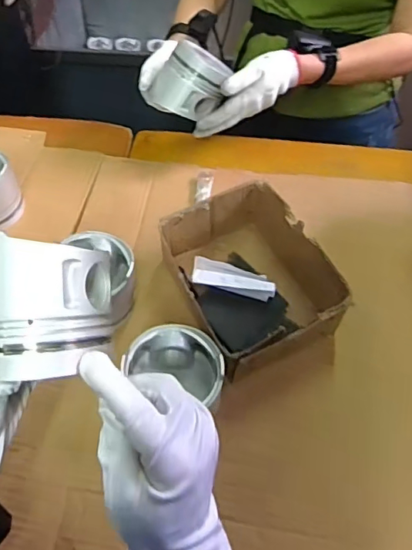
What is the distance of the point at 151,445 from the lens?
32.6cm

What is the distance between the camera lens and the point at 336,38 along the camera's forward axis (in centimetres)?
86.5

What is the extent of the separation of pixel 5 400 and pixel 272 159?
0.568 m

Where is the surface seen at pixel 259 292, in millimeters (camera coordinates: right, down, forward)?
(63, 15, 640)

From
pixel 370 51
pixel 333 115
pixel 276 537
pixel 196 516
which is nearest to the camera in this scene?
pixel 196 516

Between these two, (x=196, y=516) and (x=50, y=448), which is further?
(x=50, y=448)

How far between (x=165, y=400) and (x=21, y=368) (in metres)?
0.099

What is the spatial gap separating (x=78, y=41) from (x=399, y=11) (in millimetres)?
1470

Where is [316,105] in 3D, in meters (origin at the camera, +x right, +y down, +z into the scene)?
(0.202, -0.319, 0.935)

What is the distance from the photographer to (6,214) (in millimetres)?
712

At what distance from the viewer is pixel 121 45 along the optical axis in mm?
1969

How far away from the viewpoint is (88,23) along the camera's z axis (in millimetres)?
1933

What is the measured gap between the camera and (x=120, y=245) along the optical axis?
2.049 ft

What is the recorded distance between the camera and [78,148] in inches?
32.51

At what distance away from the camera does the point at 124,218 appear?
29.56 inches

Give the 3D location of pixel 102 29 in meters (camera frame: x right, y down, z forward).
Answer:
(-0.424, -1.004, 1.944)

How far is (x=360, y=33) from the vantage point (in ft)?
2.852

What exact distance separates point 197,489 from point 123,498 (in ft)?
0.149

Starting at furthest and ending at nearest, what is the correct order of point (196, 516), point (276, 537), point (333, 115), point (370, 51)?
point (333, 115) → point (370, 51) → point (276, 537) → point (196, 516)

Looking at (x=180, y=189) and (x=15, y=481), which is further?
(x=180, y=189)

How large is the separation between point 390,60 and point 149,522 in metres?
0.746

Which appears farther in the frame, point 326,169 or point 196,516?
point 326,169

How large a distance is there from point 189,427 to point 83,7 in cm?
199.2
